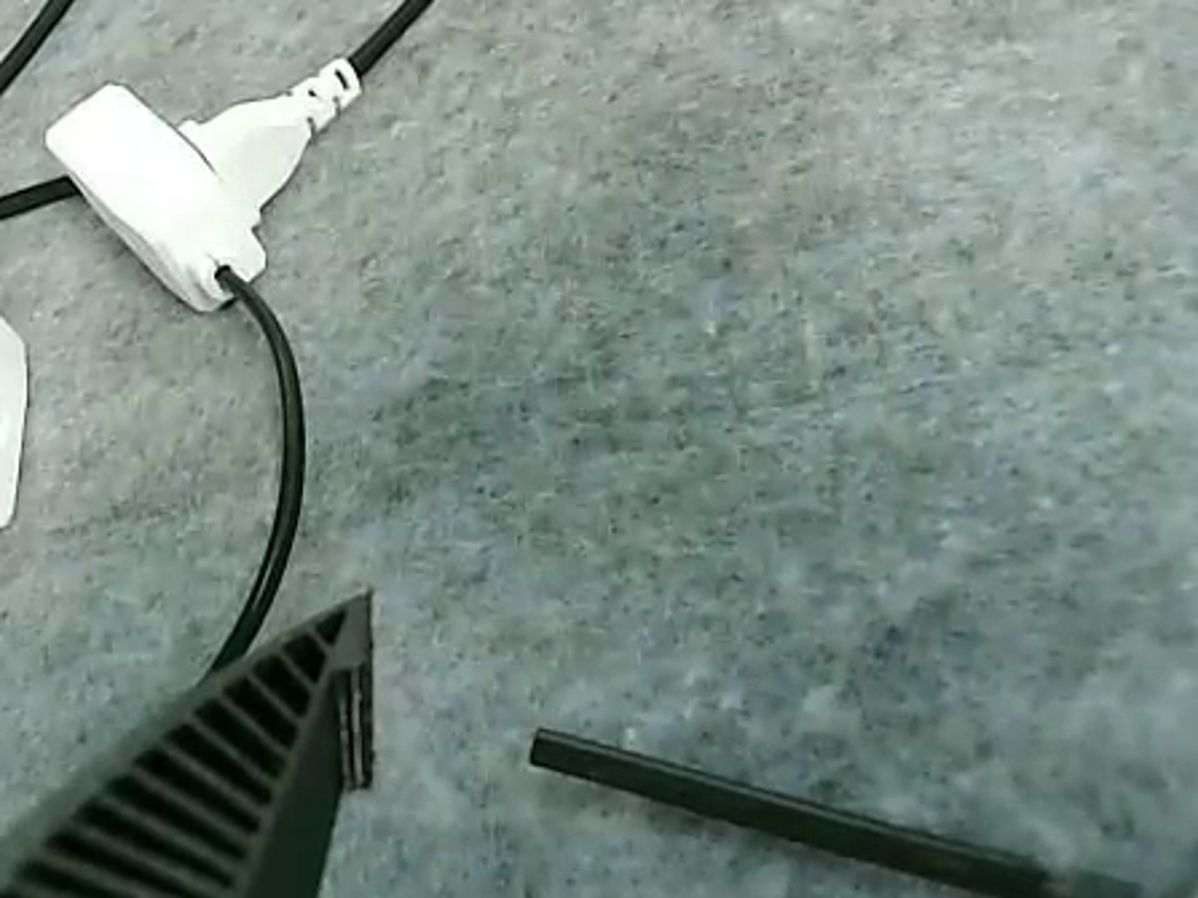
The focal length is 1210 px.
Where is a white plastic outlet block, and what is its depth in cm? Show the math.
Pixel: (138, 170)
Opposite edges: (121, 235), (200, 155)
Size in the image = √((200 - 121)² + (235 - 155)²) = 112 px
Real size ≈ 2.2 cm
Distance = focal length × real size / size in the image = 1210 × 2.2 / 112 = 23.8 cm
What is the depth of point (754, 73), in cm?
22.4
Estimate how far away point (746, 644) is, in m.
0.171
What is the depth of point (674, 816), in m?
0.164
